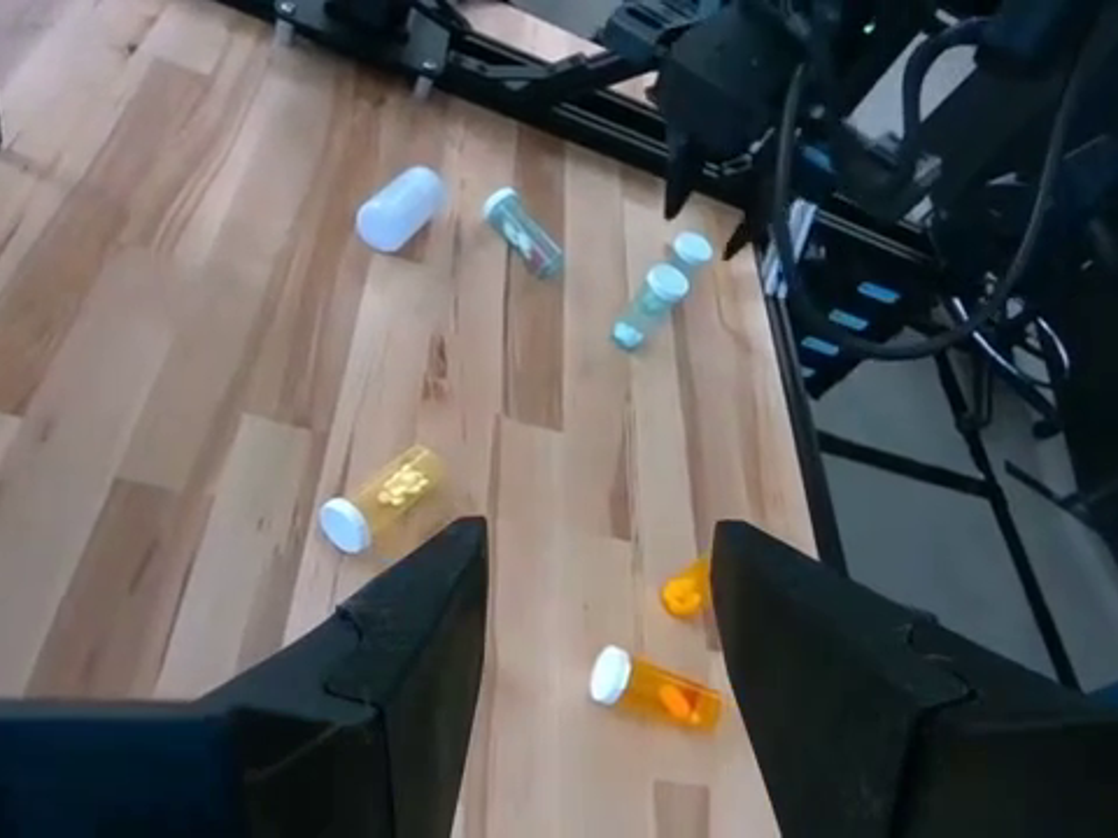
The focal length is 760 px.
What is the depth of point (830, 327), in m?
0.787
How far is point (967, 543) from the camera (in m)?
1.911
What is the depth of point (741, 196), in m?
0.678
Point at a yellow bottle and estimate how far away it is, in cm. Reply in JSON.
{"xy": [637, 685], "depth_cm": 36.9}
